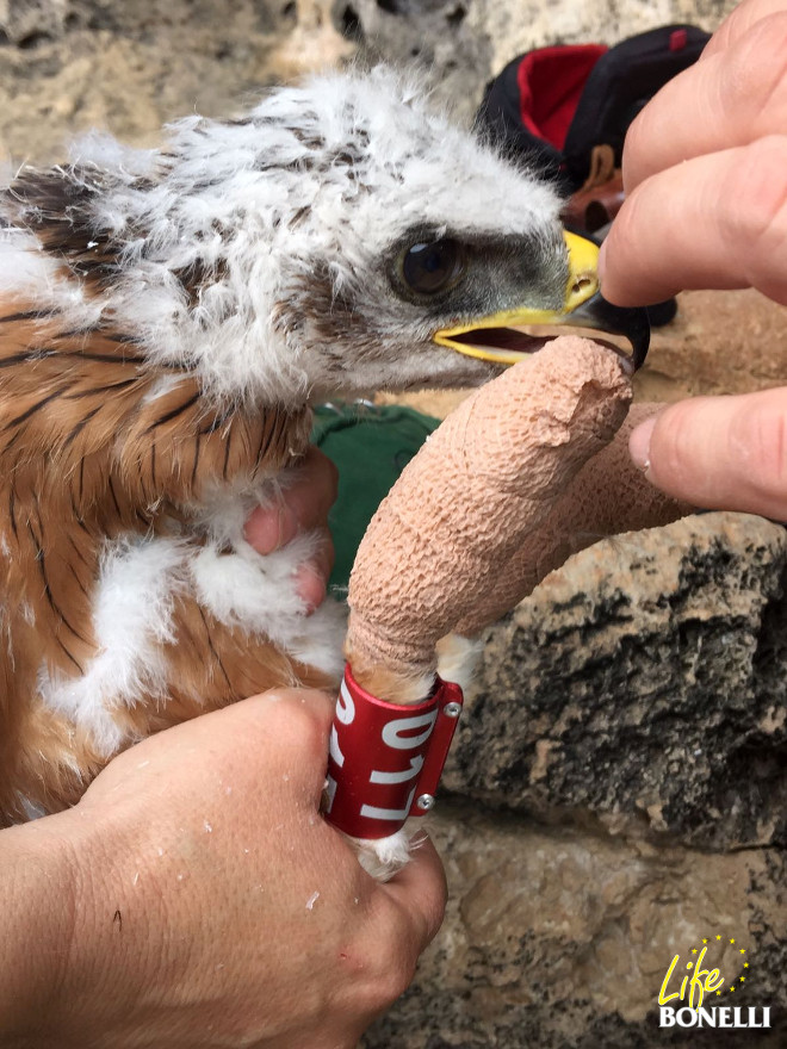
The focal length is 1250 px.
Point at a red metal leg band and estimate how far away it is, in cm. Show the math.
Pixel: (386, 757)
Edges: (345, 832), (438, 678)
Span in pixels = sqrt((438 - 345)^2 + (832 - 678)^2) = 180 px
Physical span: about 3.4 cm
Depth = focal length * physical span / span in pixels = 1250 * 3.4 / 180 = 23.6 cm
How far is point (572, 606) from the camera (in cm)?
34.2
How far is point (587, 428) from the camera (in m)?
0.206
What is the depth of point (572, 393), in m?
0.203
